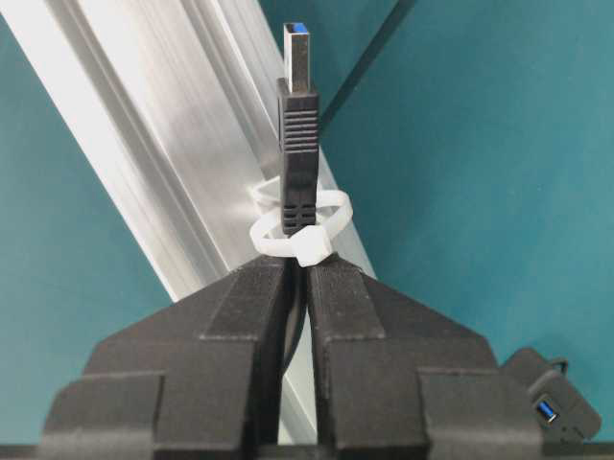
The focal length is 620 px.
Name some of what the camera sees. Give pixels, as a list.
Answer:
- thin dark USB cable (298, 144)

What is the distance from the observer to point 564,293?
25.6 centimetres

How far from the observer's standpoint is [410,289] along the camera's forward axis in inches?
9.34

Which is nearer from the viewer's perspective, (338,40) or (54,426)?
(54,426)

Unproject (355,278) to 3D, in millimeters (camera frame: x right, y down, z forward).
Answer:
(10, 8, 123)

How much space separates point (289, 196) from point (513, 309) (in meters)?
0.142

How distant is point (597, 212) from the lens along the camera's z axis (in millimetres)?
246

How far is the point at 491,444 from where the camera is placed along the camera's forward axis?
68 millimetres

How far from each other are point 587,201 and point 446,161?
0.064 m

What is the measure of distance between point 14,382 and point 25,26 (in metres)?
0.118

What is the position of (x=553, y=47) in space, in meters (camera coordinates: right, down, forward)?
(0.088, -0.068, 0.219)

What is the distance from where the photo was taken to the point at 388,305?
0.103m

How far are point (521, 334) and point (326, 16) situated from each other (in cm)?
15.0

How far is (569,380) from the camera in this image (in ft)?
0.891

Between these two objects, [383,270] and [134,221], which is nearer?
[134,221]

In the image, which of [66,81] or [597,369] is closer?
[66,81]

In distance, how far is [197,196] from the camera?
0.178m

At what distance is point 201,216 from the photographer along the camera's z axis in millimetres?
181
